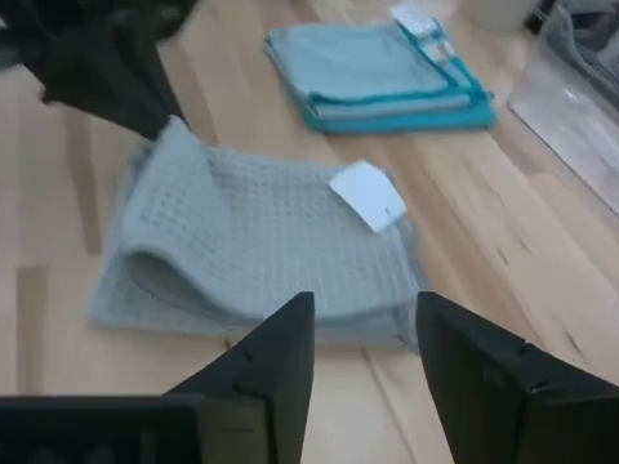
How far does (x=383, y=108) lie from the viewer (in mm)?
367

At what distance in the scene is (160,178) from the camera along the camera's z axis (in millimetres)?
238

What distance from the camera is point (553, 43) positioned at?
17.07 inches

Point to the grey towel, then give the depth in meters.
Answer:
(254, 239), 0.274 meters

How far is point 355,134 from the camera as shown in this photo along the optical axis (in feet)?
1.210

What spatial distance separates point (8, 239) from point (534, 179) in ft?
1.347

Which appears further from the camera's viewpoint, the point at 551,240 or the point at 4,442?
the point at 551,240

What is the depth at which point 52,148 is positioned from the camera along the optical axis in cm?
29.7

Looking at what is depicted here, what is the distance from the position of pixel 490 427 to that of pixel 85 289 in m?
0.234

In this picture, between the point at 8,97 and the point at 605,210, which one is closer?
the point at 8,97

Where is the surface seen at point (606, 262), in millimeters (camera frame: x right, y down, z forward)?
(247, 25, 334)

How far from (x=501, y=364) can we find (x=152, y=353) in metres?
0.203

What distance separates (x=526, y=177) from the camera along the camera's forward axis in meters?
0.381

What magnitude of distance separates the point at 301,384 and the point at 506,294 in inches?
10.16

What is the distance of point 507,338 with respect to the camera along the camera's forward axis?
7.5 cm

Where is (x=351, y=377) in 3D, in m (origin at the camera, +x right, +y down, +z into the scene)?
(0.024, 0.083, 0.238)

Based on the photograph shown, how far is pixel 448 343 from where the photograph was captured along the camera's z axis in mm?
83

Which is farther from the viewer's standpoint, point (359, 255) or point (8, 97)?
point (8, 97)
